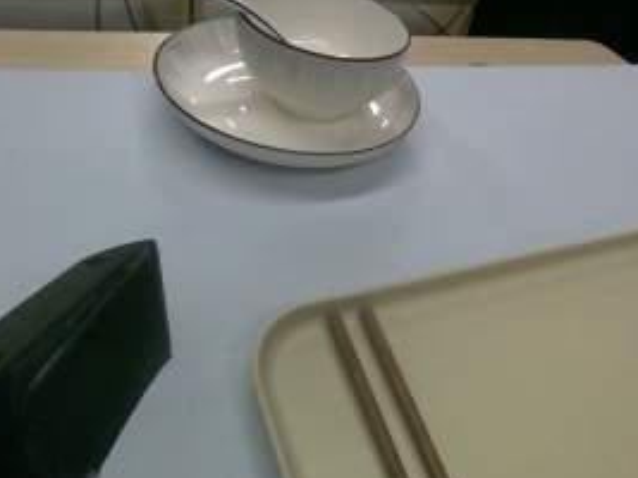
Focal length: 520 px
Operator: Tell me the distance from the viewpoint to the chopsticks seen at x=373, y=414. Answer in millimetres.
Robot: 222 mm
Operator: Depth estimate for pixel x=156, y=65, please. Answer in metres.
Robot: 0.339 m
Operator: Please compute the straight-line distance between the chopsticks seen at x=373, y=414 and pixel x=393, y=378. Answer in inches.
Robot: 0.8 in
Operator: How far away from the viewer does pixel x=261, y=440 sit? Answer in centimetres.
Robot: 21.6 cm
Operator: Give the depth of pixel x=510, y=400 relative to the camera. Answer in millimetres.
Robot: 240 mm
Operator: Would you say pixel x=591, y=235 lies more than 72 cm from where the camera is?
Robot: no
